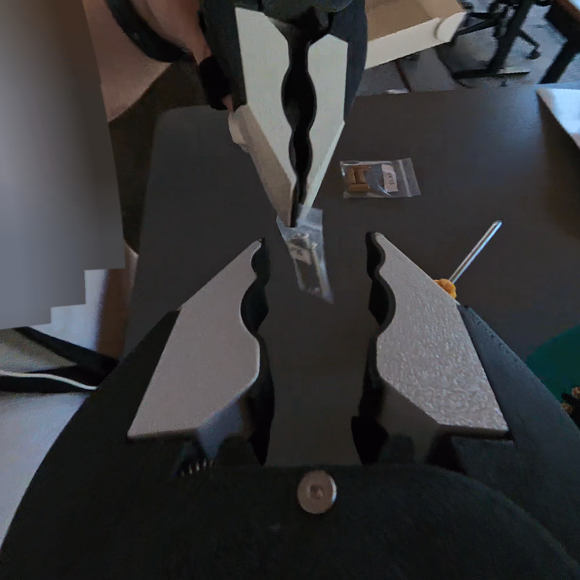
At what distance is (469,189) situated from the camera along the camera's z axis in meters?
0.25

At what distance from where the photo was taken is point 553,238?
223mm

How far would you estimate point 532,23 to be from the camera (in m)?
2.45

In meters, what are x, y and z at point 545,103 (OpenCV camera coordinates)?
(0.258, -0.189, 0.285)

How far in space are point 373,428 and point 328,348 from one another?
0.05 metres

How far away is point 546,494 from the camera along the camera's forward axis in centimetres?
5.2

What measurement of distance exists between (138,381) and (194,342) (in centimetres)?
1.5

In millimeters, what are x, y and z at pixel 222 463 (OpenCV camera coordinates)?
(-11, 30, 61)

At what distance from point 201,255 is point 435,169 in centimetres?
20.4

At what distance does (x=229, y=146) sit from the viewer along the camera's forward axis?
28.2 centimetres

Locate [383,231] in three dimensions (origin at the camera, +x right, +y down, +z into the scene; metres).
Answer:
(0.072, -0.045, 0.234)

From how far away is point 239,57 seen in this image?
0.469ft

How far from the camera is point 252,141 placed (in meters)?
0.16

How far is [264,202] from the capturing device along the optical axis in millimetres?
252

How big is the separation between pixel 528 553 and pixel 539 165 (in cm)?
31.7

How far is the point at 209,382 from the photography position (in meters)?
0.08
